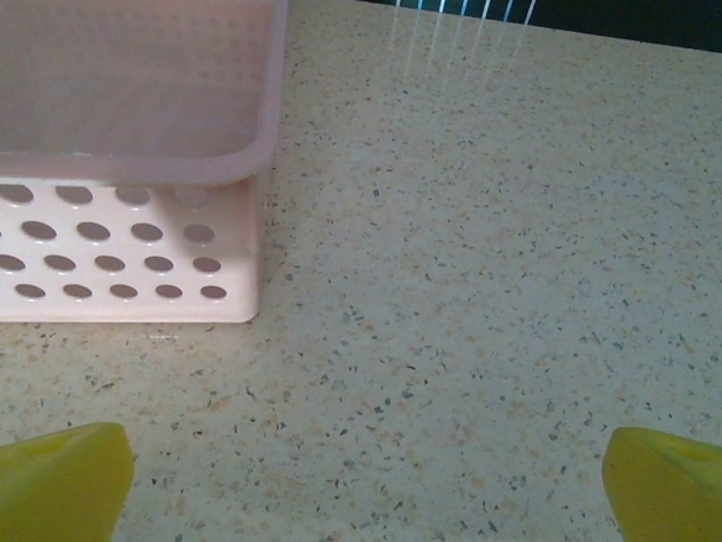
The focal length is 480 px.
Q1. Work out how far the point at (x=22, y=237) is from the camera's viewpoint.
A1. Approx. 0.133 m.

Q2. Find the distance between the point at (x=190, y=67) and the camera.
A2. Approx. 0.290 m.

Q3. Tell me the distance from the viewpoint to the point at (x=633, y=437).
A3. Approx. 0.085 m.

Q4. how far away is the point at (x=576, y=372) from the camera in this shot
A4. Approx. 0.187 m.

Q5. What's the distance between the point at (x=576, y=372) and the point at (x=0, y=136)?
A5. Approx. 0.285 m.

